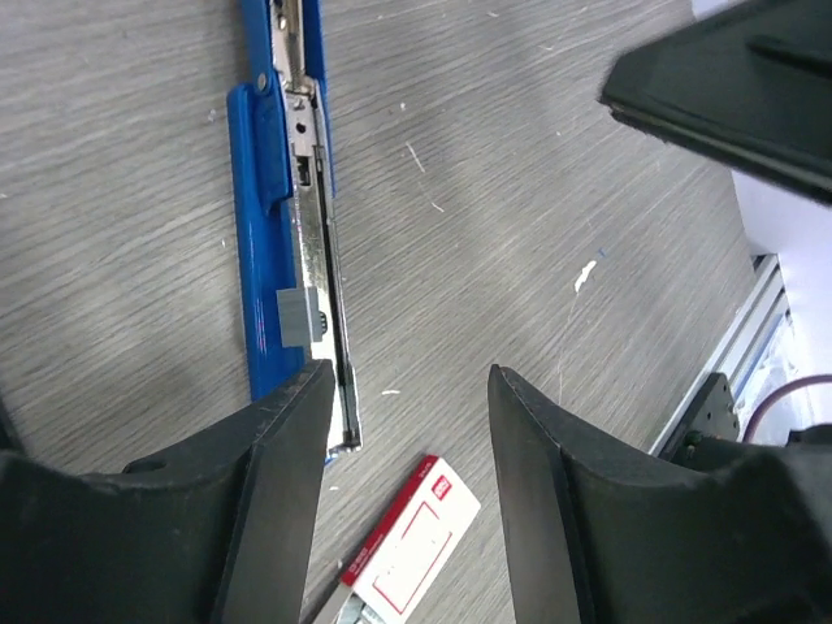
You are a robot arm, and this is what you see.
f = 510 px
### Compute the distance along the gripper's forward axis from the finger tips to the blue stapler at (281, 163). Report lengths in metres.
0.073 metres

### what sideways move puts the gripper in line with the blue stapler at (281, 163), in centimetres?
Left 4.6 centimetres

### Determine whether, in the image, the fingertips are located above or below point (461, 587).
Above

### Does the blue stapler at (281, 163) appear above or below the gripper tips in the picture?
Above

